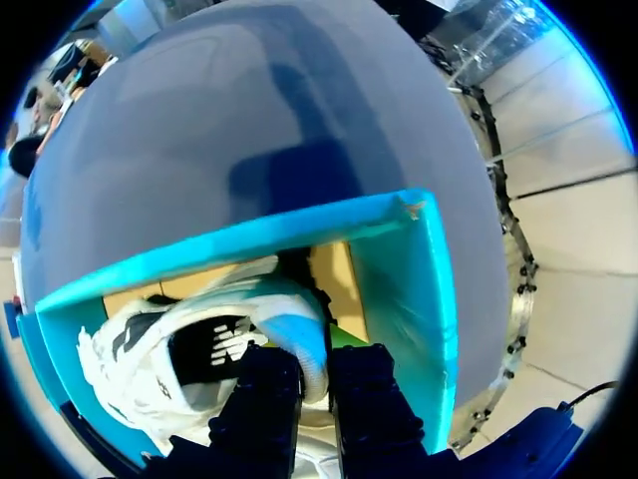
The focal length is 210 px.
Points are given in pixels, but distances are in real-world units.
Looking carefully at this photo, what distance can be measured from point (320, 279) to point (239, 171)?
5.44 inches

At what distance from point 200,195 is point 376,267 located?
188 millimetres

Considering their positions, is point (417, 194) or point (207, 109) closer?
point (417, 194)

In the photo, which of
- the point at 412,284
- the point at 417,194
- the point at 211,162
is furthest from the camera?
the point at 211,162

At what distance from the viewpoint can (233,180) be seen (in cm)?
20.0

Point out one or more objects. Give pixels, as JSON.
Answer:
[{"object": "shoe", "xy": [190, 349]}]

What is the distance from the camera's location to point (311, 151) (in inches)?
8.07

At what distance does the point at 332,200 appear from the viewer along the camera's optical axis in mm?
205

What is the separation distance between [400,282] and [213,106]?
277 mm

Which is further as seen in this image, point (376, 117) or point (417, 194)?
point (376, 117)

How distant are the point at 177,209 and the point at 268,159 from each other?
11.6cm

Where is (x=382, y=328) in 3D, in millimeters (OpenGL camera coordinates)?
(50, -64, -147)

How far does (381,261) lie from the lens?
121 mm

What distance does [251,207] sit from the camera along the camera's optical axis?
20.0 cm

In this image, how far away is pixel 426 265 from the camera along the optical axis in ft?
0.23

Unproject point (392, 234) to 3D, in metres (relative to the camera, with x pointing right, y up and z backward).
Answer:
(0.036, 0.005, -0.096)

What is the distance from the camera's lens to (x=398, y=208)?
66 mm

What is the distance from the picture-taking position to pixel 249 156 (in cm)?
20.1
